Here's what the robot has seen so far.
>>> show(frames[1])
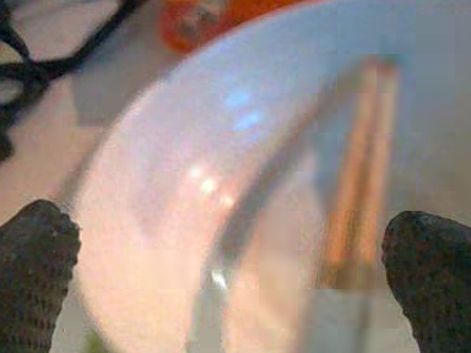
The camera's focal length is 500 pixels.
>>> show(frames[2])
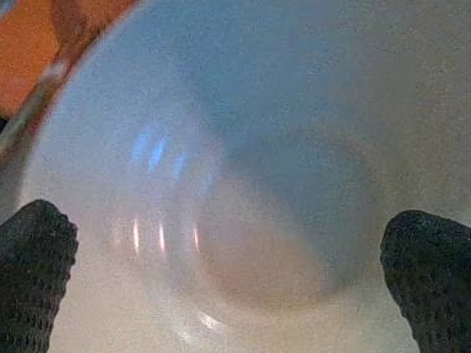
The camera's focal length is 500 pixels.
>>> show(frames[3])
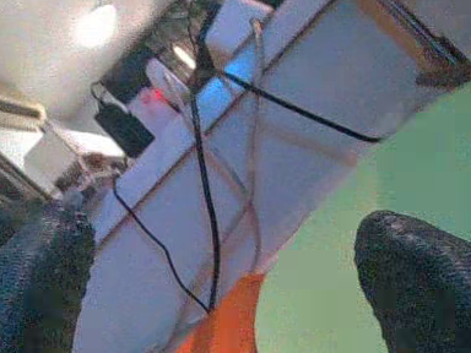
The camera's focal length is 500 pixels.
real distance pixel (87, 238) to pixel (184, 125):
50 cm
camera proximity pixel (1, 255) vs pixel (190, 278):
pixel (1, 255)
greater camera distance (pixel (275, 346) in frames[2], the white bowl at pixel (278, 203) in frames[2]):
the white bowl at pixel (278, 203) in frames[2]
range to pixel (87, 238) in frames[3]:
10 cm
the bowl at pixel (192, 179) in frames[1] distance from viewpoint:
19 cm
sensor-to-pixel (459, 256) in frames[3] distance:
8 cm
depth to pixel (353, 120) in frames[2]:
16 cm
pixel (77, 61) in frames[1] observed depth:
39 cm
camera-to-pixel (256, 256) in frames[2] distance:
17 cm
